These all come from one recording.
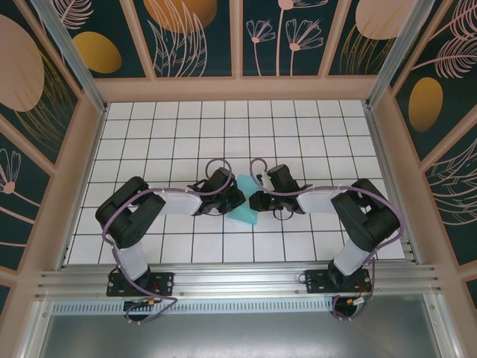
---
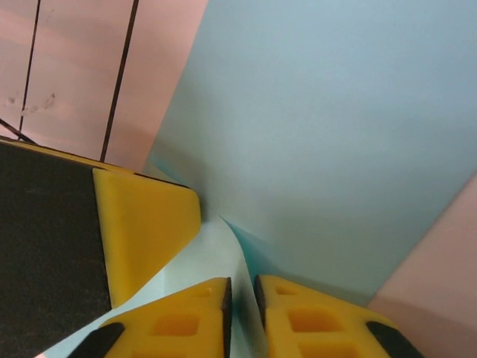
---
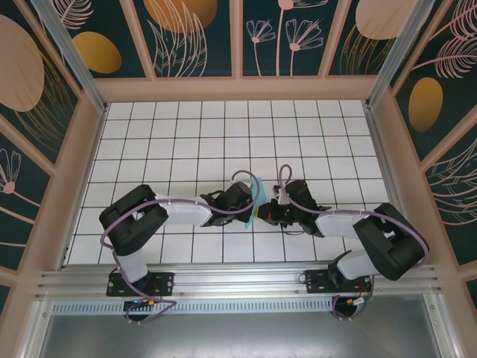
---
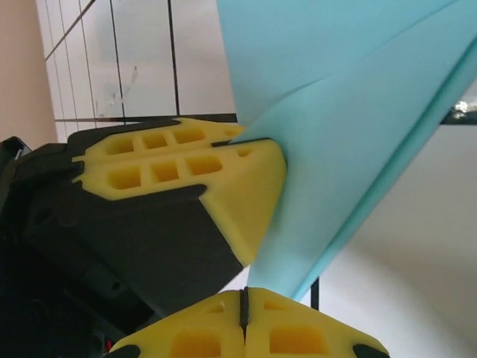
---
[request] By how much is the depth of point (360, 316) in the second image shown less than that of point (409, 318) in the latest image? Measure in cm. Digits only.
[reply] 2.7
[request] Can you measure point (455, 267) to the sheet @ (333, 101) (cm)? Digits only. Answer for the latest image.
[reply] 5.4
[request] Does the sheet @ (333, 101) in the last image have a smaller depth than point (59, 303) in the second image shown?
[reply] No.
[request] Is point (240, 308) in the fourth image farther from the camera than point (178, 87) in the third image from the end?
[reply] No.
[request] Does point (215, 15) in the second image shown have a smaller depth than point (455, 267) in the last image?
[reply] No.
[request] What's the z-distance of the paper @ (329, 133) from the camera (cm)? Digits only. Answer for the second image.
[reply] 8.4
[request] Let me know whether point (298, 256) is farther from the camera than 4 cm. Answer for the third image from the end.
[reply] Yes.
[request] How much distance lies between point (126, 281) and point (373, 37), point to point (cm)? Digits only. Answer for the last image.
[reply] 9.4
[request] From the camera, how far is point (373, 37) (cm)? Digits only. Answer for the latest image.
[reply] 8.8
